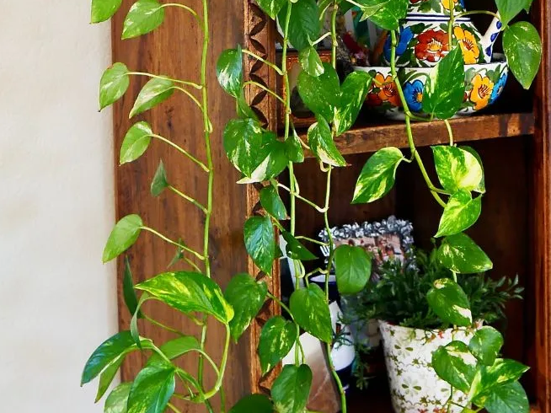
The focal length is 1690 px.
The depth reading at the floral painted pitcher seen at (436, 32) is 1.9 meters.
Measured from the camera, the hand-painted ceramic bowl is 1.9 meters away.
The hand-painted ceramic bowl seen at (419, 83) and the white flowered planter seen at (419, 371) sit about 0.3 meters from each other.
